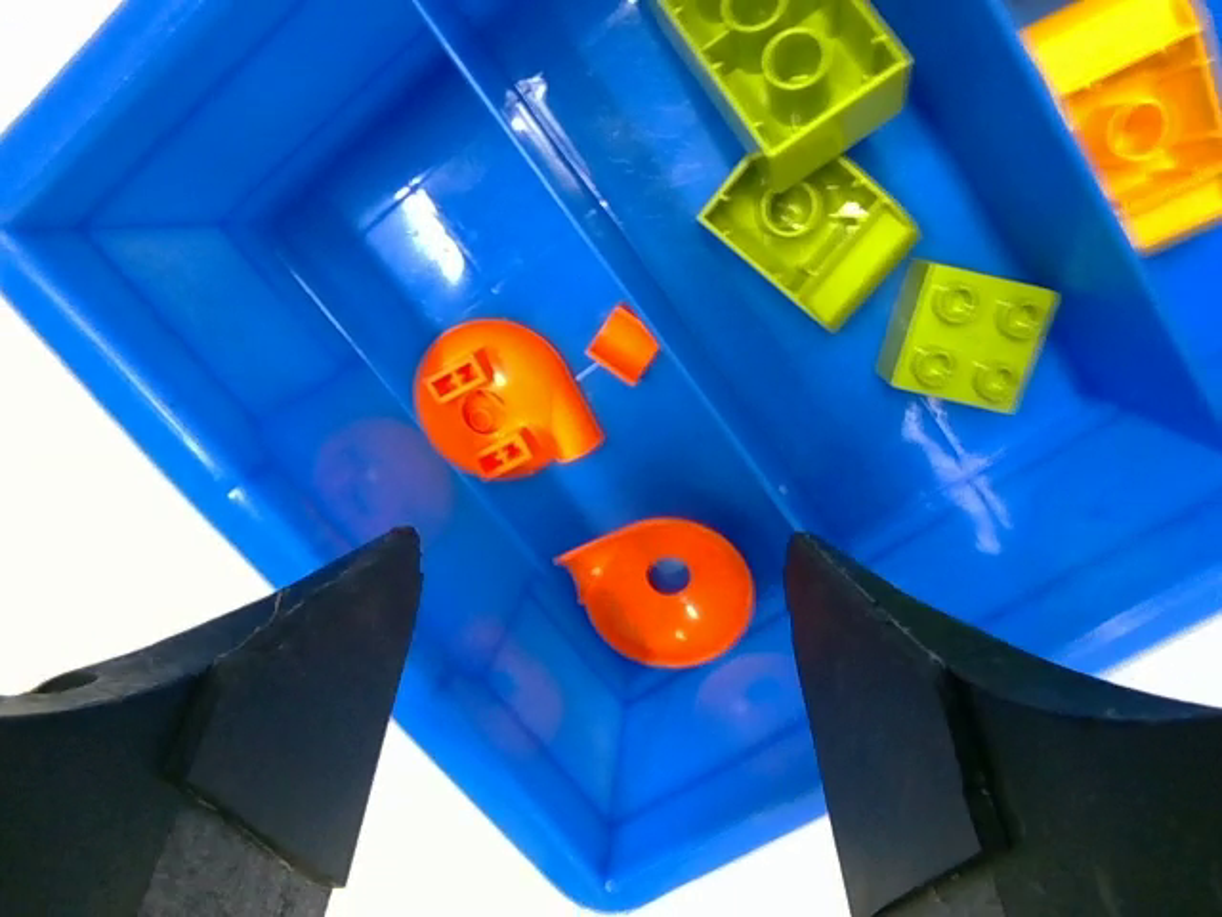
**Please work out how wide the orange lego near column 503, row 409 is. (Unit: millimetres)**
Approx. 45 mm.

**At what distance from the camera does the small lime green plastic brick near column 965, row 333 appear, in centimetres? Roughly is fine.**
Approx. 19 cm.

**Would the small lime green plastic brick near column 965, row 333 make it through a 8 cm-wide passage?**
Yep.

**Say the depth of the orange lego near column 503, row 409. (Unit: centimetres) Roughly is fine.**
Approx. 21 cm.

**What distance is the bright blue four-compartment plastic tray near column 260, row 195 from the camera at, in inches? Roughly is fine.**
Approx. 8 in.

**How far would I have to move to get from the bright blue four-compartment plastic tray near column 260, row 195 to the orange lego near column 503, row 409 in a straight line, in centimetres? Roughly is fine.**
Approx. 8 cm.

